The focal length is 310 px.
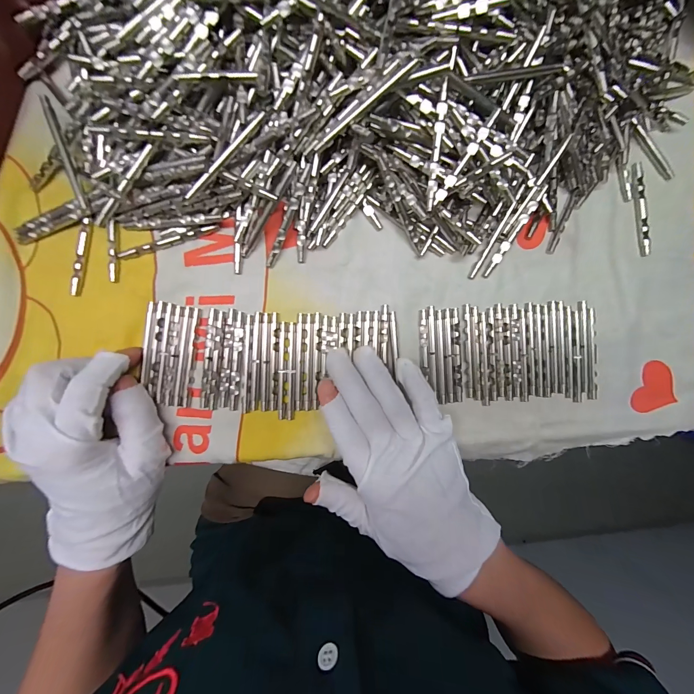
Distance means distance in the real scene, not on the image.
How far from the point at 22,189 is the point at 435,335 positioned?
29.4cm

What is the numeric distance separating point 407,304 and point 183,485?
39.1cm

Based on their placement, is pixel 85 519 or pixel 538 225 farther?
pixel 538 225

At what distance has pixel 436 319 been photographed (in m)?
0.225

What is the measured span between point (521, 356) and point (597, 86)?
0.175m

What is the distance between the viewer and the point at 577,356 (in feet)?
0.759

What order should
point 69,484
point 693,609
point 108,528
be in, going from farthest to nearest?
point 693,609
point 108,528
point 69,484

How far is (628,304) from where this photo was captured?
0.234m

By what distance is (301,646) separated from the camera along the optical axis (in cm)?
15.5

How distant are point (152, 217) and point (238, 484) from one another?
11.57 inches

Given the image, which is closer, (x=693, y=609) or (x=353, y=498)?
(x=353, y=498)

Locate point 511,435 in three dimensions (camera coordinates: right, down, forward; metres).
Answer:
(0.125, 0.068, 0.236)

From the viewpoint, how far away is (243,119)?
0.183 m

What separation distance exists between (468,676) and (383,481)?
103 mm

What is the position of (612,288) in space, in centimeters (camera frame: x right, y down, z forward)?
(20.0, -4.4, 23.3)

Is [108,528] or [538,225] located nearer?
[108,528]

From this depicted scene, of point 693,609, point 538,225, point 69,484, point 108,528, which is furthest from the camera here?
point 693,609

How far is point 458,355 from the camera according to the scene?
0.227m

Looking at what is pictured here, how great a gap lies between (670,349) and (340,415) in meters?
0.258

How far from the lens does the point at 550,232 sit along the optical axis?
0.229 m

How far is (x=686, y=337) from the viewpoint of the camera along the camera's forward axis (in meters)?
0.237

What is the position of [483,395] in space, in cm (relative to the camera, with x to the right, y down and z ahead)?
(10.1, 3.6, 22.9)

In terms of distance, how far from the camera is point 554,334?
23.0 centimetres
